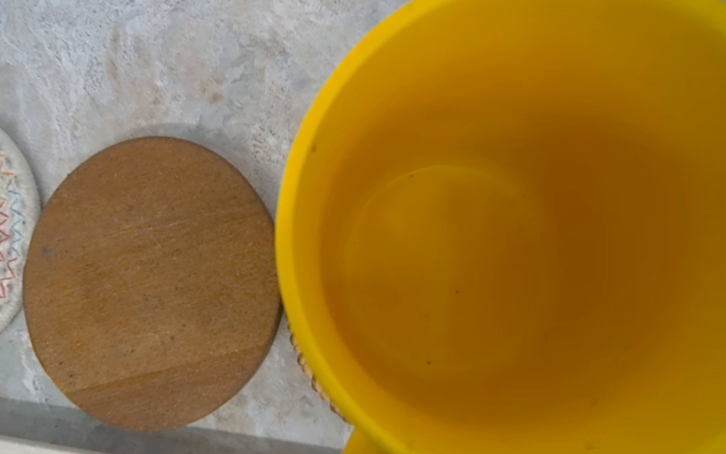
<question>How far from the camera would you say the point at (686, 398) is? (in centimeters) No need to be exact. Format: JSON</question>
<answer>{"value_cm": 9}</answer>
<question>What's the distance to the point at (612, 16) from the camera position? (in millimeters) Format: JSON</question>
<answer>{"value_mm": 90}</answer>
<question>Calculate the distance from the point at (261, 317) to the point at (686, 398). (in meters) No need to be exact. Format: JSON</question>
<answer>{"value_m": 0.12}</answer>
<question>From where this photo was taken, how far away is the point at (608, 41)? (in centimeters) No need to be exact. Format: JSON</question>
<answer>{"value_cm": 10}</answer>
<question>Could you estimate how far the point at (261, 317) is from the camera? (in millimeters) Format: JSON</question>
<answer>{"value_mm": 171}</answer>
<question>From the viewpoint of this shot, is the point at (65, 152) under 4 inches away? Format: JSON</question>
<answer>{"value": false}</answer>
